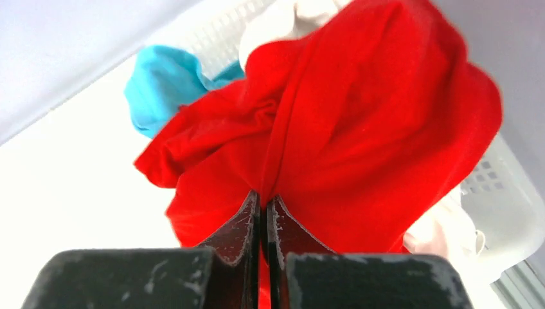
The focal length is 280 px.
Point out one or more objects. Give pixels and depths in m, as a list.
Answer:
- red t-shirt (360,141): 0.145 m
- basket (508,193): 0.241 m
- teal t-shirt (164,83): 0.289 m

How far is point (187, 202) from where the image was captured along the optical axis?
6.65 inches

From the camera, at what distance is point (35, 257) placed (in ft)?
1.268

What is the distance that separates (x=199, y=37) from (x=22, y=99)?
272 millimetres

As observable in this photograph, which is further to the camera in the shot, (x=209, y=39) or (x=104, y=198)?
(x=104, y=198)

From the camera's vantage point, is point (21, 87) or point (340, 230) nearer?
point (340, 230)

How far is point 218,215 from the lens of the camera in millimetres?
158

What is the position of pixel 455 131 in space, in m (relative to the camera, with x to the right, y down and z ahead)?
(0.096, -0.013, 0.144)

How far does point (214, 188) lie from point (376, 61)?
11.8cm

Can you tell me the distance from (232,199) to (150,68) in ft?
0.657

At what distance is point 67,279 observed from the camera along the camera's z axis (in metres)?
0.032

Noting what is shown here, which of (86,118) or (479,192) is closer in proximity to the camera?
(479,192)

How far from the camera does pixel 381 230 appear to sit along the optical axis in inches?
5.30

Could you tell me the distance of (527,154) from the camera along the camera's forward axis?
239 millimetres

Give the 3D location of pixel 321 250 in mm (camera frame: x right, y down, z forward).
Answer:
(13, 26, 76)

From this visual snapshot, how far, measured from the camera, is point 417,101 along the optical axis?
0.496 ft

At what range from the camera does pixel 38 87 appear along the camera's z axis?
0.379 metres

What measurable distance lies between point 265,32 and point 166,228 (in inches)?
11.11
